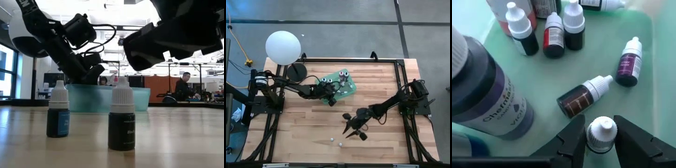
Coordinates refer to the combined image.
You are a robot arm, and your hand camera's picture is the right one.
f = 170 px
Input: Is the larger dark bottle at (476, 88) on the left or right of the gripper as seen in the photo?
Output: left
